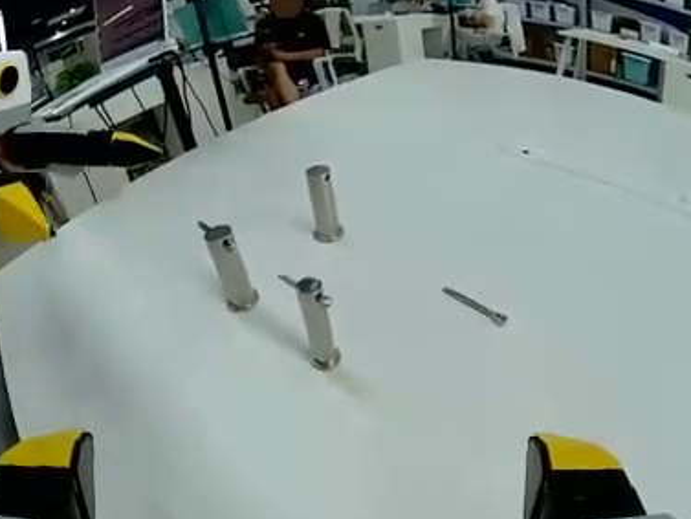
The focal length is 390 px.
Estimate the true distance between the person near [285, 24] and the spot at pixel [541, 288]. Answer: around 2.54m
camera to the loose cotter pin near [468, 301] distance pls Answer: around 0.26m
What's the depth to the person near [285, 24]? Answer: around 2.20m
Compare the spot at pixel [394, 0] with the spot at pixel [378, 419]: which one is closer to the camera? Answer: the spot at pixel [378, 419]
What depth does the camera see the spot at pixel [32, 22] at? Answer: around 3.09m
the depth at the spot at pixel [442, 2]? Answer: around 3.44m
